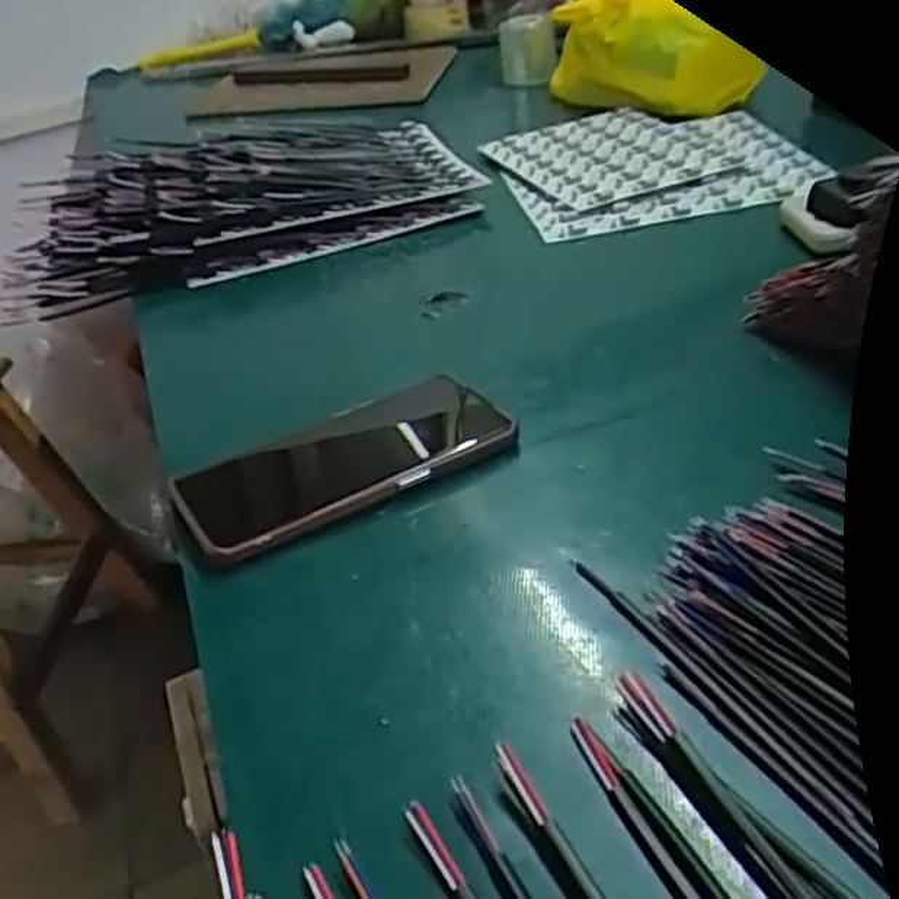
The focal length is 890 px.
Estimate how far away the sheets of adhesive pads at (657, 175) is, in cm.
73.4
